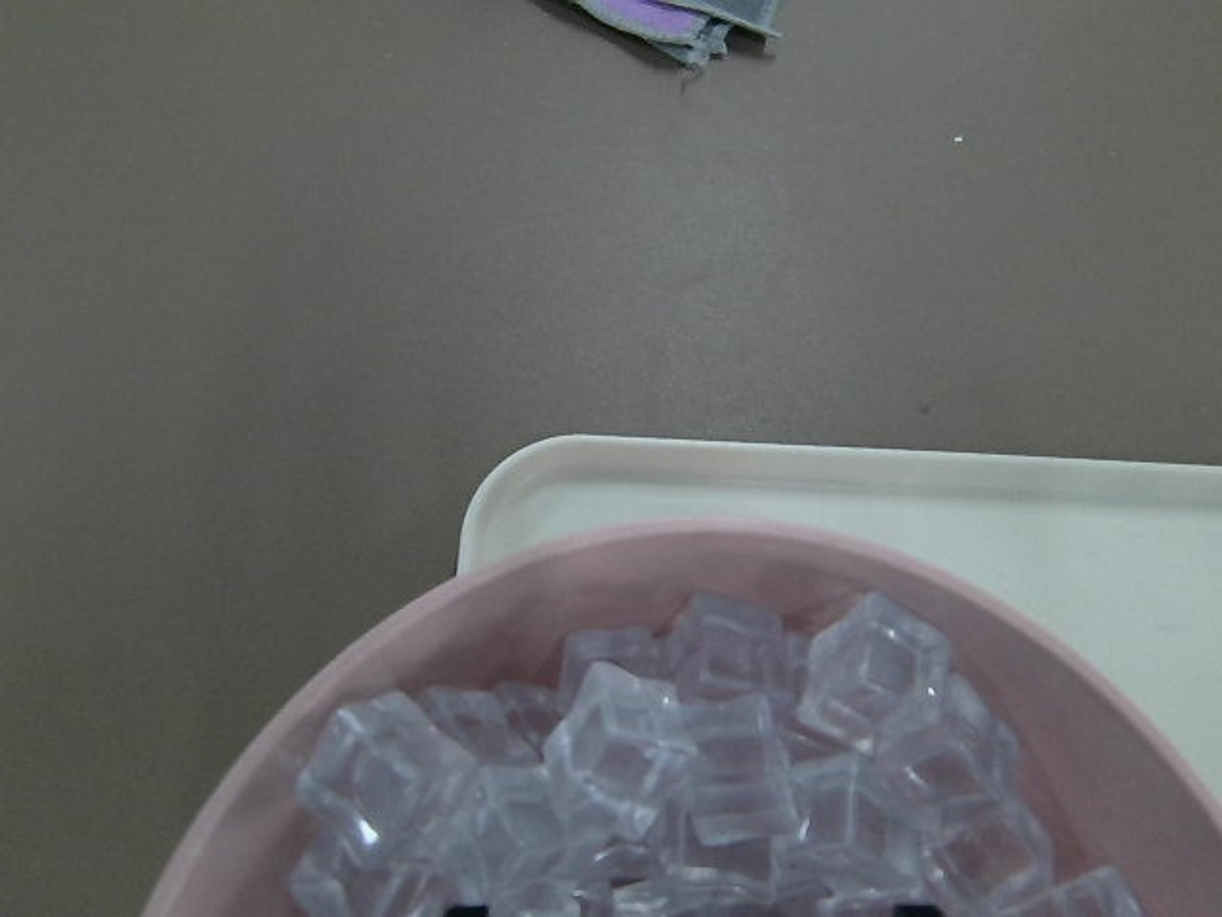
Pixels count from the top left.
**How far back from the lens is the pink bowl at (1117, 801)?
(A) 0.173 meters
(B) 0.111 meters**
A

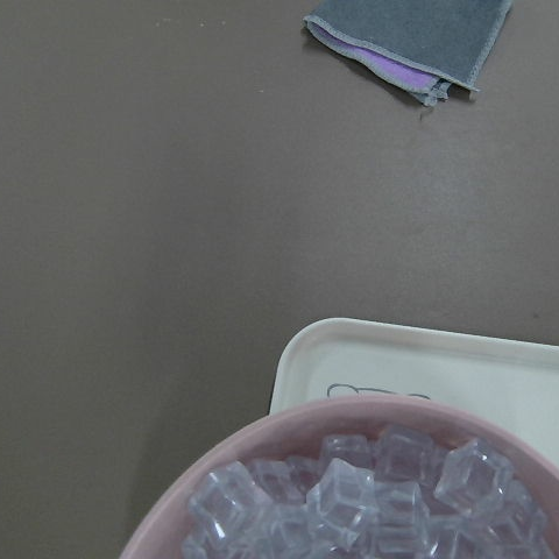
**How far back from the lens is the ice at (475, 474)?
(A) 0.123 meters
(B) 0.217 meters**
B

